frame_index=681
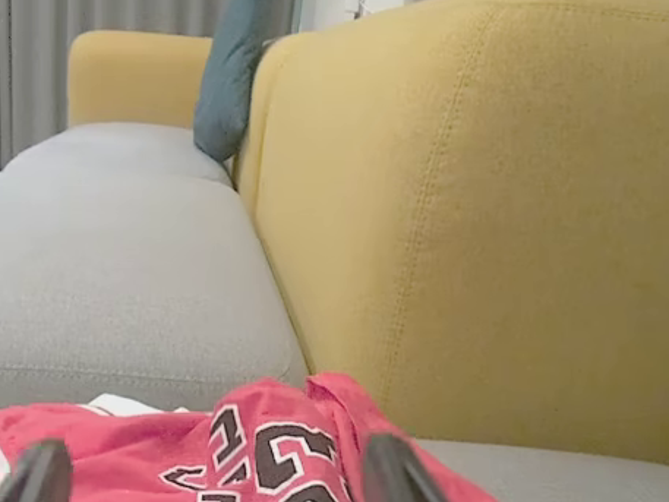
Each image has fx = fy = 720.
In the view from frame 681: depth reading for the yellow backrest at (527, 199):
57 centimetres.
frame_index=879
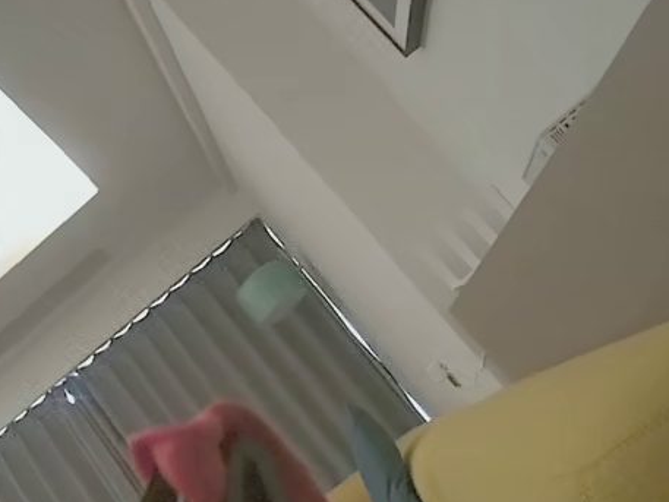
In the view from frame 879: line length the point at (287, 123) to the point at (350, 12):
32 centimetres.
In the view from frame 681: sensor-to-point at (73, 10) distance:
351 centimetres.
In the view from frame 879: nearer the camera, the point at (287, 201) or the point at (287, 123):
The point at (287, 123).
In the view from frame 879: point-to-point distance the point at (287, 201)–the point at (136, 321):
154 centimetres.
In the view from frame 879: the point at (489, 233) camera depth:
187 centimetres.
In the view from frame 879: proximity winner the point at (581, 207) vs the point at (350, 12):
The point at (581, 207).
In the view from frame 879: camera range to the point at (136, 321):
396 centimetres.
